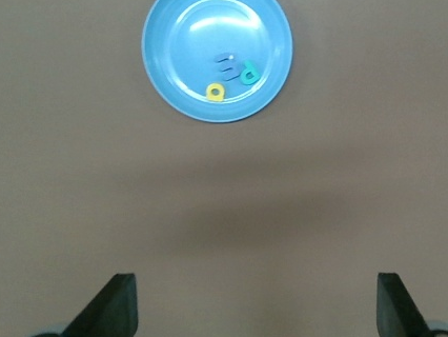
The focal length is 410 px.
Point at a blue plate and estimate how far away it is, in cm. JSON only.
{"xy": [216, 33], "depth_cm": 55.8}
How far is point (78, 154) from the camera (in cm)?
57.3
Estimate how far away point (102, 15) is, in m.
0.545
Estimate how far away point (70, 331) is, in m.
0.115
